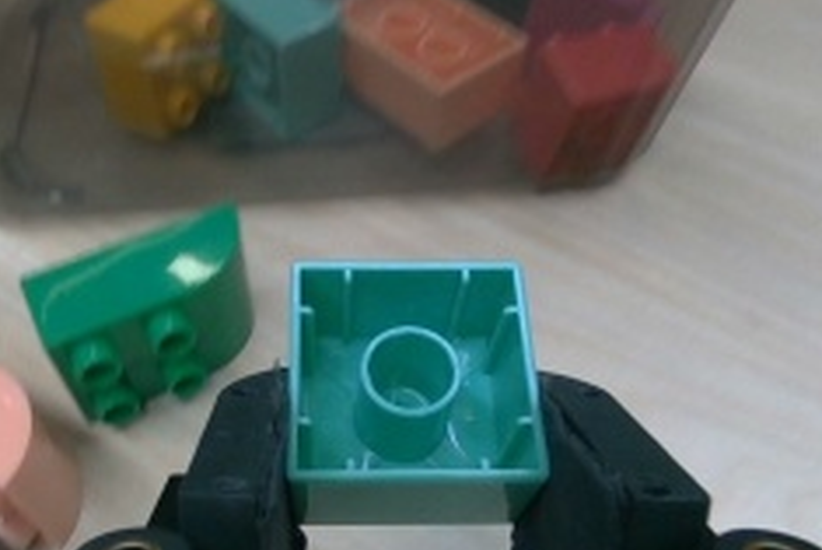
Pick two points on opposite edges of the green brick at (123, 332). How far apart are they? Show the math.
Real size: about 4.4 cm
Edge pixels: (51, 359), (248, 286)
Apparent size = sqrt((248 - 51)^2 + (359 - 286)^2) = 210 px
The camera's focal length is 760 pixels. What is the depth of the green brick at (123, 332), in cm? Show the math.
Distance from the camera = focal length * real size / apparent size = 760 * 4.4 / 210 = 15.9 cm
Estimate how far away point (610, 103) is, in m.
0.185
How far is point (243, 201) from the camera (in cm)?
20.3
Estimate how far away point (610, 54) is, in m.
0.172
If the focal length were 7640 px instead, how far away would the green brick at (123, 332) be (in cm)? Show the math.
Distance from the camera = focal length * real size / apparent size = 7640 * 4.4 / 210 = 160.1 cm
